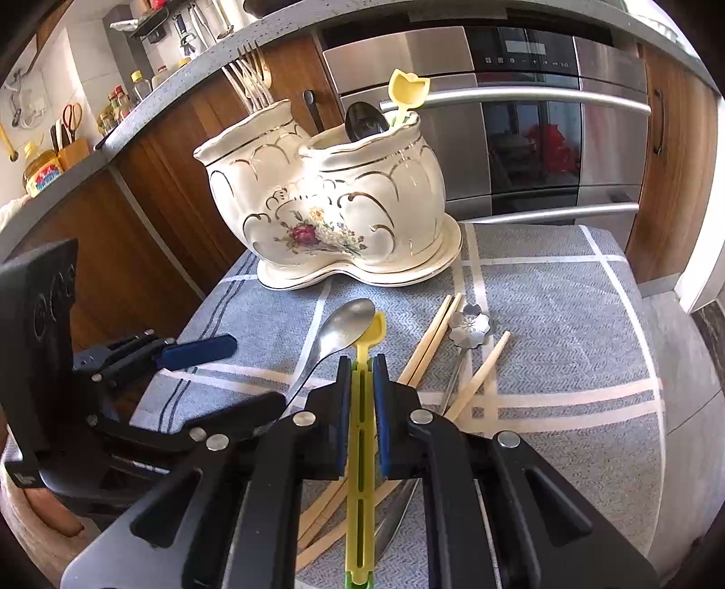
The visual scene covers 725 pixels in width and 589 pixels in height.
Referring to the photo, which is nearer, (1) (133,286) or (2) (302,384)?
(2) (302,384)

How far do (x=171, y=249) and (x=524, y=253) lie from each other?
2.172 feet

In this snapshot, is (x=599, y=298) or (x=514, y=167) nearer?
(x=599, y=298)

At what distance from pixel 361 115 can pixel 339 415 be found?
19.0cm

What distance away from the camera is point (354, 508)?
0.079 meters

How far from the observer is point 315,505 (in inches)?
4.71

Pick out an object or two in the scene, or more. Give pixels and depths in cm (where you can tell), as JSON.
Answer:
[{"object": "yellow plastic spoon", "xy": [363, 431], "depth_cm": 10.2}, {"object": "countertop", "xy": [118, 134]}, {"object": "silver spoon", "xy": [335, 335], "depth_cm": 14.6}, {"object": "white floral ceramic utensil holder", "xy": [326, 200], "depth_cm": 16.1}, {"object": "flower-ended utensil", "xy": [471, 326], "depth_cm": 16.6}, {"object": "steel oven", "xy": [521, 127], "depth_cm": 31.8}]

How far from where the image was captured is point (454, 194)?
0.420 m

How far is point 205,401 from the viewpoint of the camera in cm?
19.3

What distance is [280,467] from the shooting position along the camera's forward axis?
0.192 ft

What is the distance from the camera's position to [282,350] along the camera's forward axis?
21.0 cm

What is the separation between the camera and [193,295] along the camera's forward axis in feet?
1.989

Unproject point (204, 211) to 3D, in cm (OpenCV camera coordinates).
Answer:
(-29.8, -16.5, 46.0)

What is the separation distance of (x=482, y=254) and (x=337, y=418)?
185mm

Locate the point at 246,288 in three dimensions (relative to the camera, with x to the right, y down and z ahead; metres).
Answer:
(-0.121, -0.009, 0.283)

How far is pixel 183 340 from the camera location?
10.11 inches

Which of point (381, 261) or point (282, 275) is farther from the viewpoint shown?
point (282, 275)
